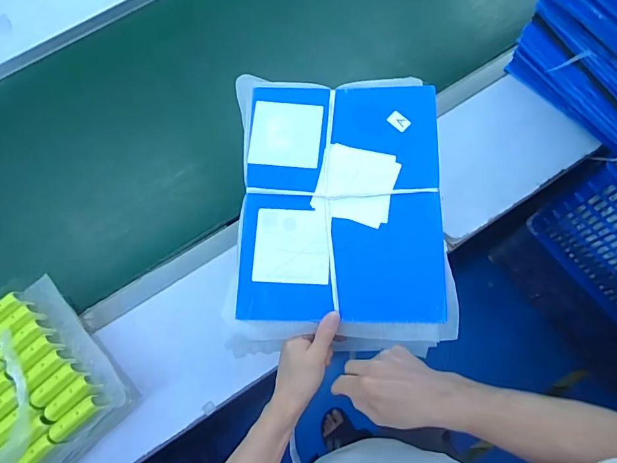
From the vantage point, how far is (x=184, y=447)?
1098 mm

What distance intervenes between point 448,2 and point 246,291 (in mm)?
902

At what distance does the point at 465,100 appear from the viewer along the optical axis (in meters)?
0.856

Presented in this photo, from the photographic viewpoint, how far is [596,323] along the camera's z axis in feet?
3.900

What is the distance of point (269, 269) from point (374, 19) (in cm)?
80.2

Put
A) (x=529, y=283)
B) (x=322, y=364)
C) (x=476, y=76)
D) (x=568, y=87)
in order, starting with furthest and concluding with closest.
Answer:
(x=529, y=283), (x=476, y=76), (x=568, y=87), (x=322, y=364)

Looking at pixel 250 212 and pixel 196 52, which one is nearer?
pixel 250 212

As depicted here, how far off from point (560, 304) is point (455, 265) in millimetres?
387

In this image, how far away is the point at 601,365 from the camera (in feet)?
4.161

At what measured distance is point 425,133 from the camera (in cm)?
57.0

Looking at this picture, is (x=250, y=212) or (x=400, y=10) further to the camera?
(x=400, y=10)

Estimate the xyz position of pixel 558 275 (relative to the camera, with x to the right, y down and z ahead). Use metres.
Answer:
(0.792, 0.138, 1.236)

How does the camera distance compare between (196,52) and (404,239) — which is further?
(196,52)

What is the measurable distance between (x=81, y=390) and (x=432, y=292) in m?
0.564

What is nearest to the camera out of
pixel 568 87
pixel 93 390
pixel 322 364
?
pixel 322 364

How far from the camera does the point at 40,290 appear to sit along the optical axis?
0.763 m

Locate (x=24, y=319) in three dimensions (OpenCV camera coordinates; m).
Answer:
(-0.467, 0.145, 0.710)

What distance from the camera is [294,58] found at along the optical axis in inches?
40.31

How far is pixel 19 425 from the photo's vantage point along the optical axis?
0.654m

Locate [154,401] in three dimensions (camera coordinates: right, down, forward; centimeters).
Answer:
(-28.4, 31.6, 78.2)

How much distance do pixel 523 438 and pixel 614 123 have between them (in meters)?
0.634

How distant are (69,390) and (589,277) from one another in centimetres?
125.3

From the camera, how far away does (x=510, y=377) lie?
1558 mm
